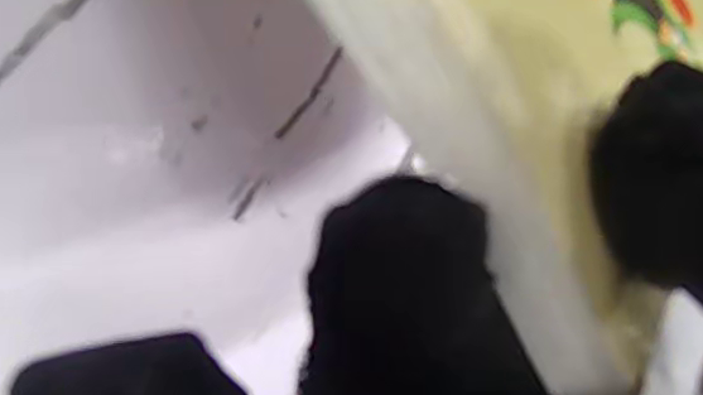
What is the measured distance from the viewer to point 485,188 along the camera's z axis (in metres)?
0.098

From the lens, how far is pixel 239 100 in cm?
18.8

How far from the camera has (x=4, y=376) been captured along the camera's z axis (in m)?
0.162

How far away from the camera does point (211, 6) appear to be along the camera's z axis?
180 millimetres

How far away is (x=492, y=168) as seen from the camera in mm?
97

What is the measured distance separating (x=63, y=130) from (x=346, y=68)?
3.12 inches

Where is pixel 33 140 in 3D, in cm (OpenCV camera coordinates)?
(-6.6, -1.1, 15.9)

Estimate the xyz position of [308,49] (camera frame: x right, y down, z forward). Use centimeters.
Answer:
(-1.0, -3.9, 19.9)

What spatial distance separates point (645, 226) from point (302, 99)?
4.89 inches

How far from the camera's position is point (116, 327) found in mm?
177

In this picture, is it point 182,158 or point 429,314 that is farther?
point 182,158

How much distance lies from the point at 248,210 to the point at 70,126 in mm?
49

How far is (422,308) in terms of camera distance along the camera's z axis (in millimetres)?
87

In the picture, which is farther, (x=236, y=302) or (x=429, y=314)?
(x=236, y=302)

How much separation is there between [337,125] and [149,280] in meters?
0.069

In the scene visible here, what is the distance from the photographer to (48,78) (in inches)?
6.28

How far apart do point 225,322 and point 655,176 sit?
135mm

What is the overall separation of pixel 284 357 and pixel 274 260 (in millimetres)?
32

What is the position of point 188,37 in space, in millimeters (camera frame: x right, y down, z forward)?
(-37, -37, 177)

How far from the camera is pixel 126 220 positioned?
0.572 feet
